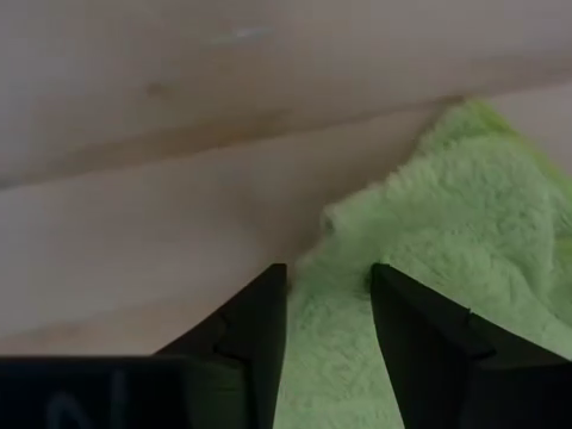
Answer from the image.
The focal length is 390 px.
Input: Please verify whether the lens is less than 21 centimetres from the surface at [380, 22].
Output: Yes
